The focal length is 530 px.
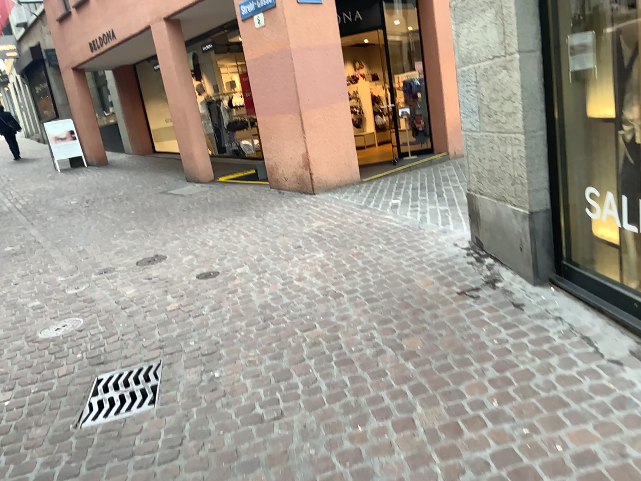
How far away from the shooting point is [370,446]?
6.88 ft

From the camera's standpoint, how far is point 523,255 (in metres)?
3.30

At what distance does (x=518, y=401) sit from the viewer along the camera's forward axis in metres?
2.20

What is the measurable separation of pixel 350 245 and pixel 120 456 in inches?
106

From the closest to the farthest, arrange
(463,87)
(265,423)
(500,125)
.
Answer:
(265,423), (500,125), (463,87)

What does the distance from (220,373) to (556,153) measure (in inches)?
89.2

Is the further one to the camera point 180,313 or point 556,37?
point 180,313

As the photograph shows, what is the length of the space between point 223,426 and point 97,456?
0.55 meters

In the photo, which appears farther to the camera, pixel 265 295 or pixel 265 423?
pixel 265 295

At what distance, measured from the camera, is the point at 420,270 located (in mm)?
3793

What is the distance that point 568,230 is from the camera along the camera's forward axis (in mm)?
3164

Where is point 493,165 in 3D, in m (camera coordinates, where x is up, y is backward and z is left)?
(0.49, -3.46, -1.16)

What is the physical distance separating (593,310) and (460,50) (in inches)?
75.6

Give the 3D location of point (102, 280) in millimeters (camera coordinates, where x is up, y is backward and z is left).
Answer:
(-351, -4695, 1873)

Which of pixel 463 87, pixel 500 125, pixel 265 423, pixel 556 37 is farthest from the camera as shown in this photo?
pixel 463 87

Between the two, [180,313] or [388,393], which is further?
[180,313]

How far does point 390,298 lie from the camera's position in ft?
11.2

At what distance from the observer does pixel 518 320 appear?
2.86 meters

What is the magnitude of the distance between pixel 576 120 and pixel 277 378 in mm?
2071

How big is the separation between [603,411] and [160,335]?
8.29 feet

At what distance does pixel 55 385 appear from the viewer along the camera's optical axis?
2990 mm

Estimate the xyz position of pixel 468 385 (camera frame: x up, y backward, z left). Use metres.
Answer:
(-0.64, -2.36, -0.68)

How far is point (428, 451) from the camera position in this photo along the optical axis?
2.01m
